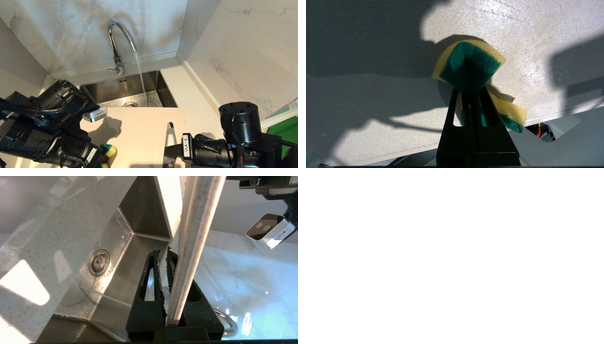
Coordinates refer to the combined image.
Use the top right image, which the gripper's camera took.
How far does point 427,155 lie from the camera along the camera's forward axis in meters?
0.34

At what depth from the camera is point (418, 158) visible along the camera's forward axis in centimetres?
34.1

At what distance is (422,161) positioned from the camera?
345mm

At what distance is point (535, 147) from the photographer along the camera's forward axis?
206 millimetres

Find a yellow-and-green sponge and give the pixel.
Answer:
(469, 64)

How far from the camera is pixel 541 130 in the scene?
1.224 ft

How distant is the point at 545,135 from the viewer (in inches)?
14.56
